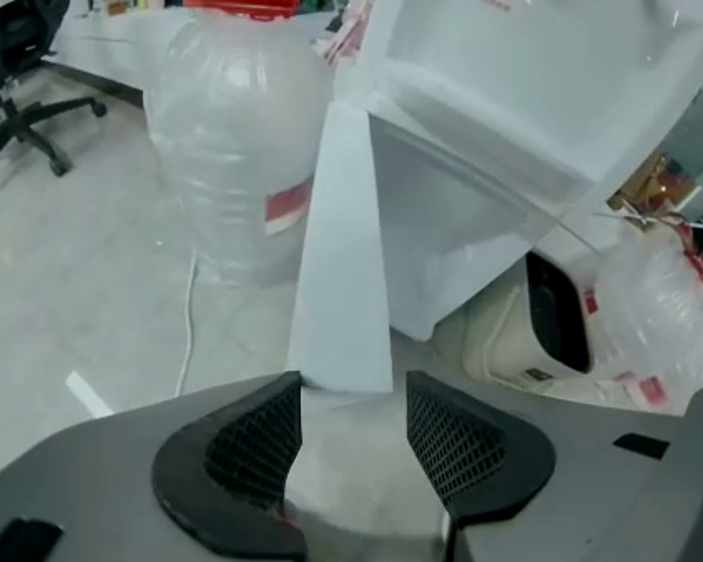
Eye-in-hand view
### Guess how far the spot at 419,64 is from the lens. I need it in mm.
186 millimetres

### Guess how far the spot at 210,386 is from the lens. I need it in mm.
402 millimetres

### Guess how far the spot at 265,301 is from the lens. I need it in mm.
498 millimetres

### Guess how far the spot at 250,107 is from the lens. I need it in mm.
222 millimetres

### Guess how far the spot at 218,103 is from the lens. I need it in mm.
204 millimetres

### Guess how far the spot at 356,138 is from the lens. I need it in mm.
156 millimetres

